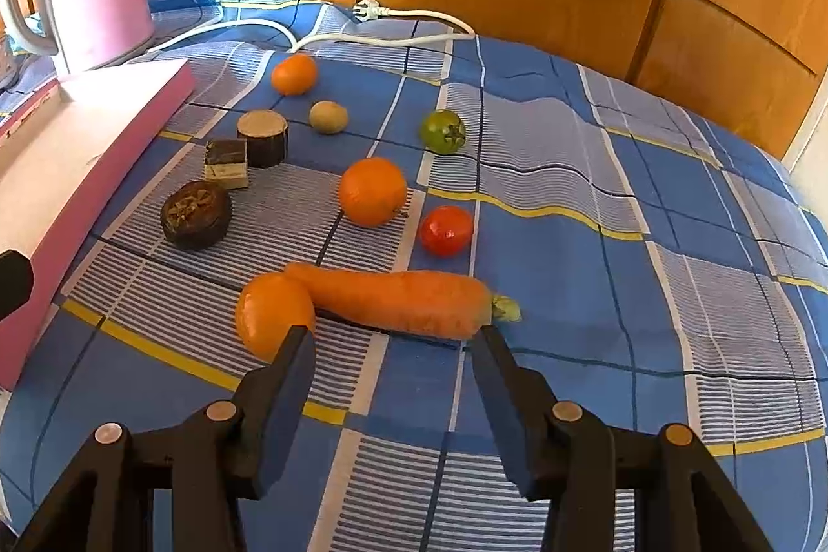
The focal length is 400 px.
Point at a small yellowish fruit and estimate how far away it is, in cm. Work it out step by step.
Pixel: (329, 117)
Edge pixels: (308, 117), (348, 117)
Span in pixels = 348 − 308 = 40 px
Actual span ≈ 3.0 cm
Distance from the camera = focal length × actual span / span in pixels = 400 × 3.0 / 40 = 30.0 cm
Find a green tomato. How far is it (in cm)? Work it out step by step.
Pixel: (442, 131)
Edge pixels: (419, 132), (466, 132)
Span in pixels = 466 − 419 = 47 px
Actual span ≈ 3.4 cm
Distance from the camera = focal length × actual span / span in pixels = 400 × 3.4 / 47 = 28.9 cm
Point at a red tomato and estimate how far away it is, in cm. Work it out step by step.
Pixel: (447, 231)
Edge pixels: (418, 231), (473, 231)
Span in pixels = 473 − 418 = 55 px
Actual span ≈ 2.9 cm
Distance from the camera = focal length × actual span / span in pixels = 400 × 2.9 / 55 = 21.1 cm
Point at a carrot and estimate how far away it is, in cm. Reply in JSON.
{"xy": [402, 302], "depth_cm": 16.9}
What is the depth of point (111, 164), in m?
0.209
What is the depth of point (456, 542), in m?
0.113
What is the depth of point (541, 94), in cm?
36.4
